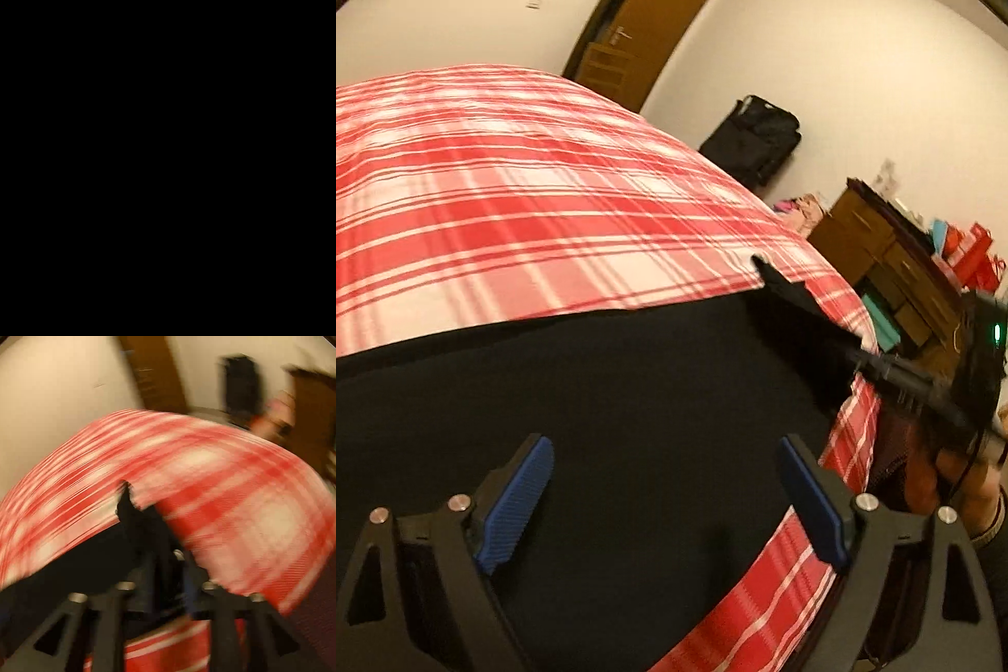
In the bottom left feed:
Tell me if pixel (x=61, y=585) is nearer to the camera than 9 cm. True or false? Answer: false
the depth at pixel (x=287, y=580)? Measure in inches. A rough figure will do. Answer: 4 in
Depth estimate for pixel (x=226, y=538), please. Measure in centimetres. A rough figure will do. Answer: 16 cm
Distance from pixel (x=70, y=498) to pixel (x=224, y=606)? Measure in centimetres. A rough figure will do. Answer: 37 cm
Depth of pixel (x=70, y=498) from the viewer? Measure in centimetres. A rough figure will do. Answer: 32 cm
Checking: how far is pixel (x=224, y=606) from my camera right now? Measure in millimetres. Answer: 59 mm
